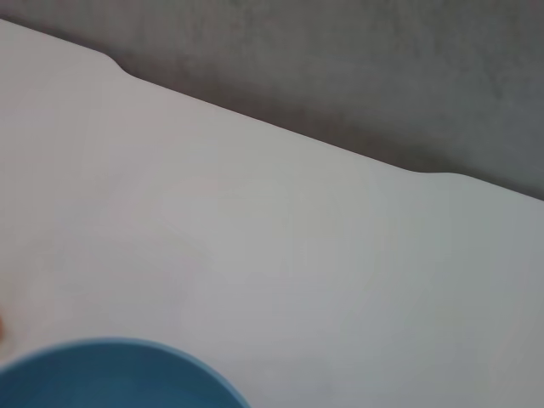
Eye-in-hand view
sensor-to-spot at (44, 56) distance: 0.560m
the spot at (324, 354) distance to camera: 0.332m
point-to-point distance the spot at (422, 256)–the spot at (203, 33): 0.315m
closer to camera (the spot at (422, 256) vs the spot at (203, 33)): The spot at (422, 256)
